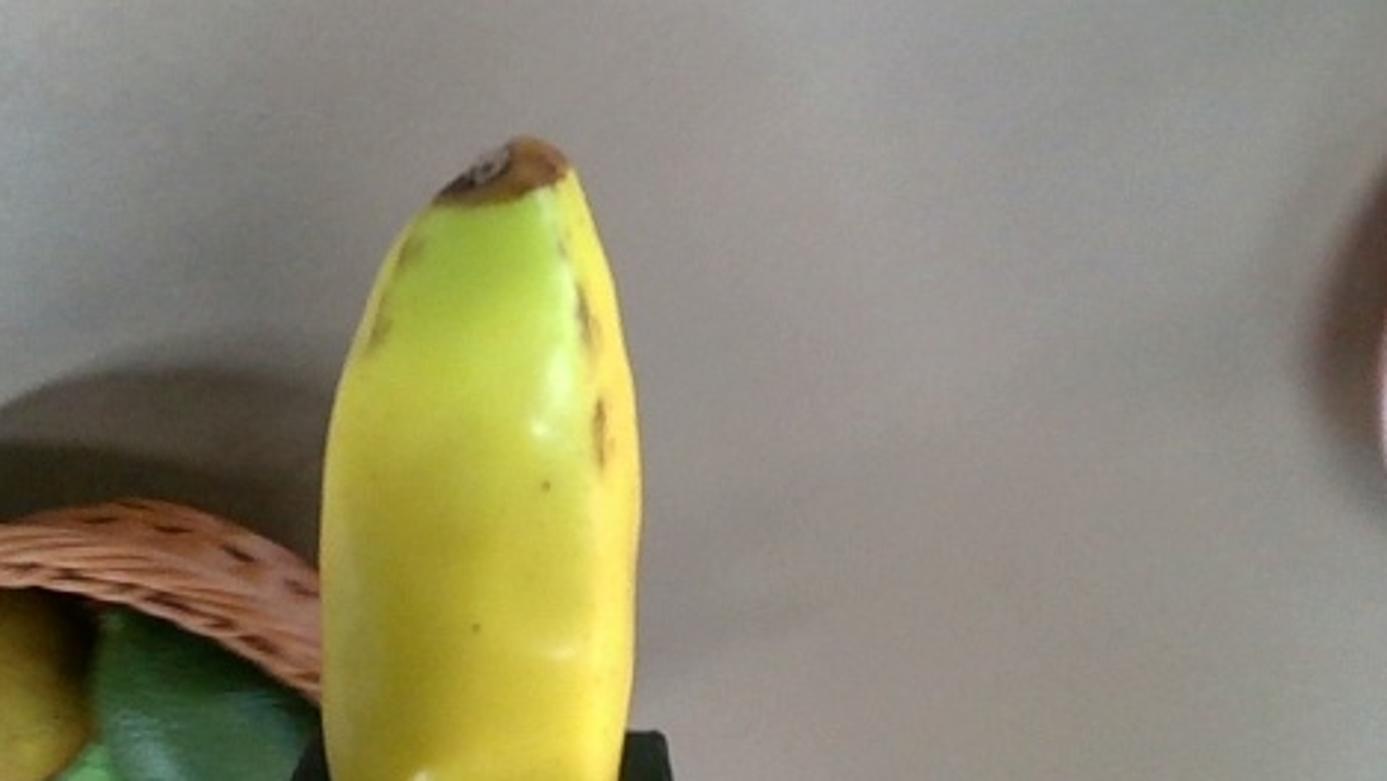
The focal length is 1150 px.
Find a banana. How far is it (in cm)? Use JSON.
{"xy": [480, 498], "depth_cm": 11.8}
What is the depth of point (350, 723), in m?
0.13
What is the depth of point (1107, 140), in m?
0.31
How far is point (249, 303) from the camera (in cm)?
32.9
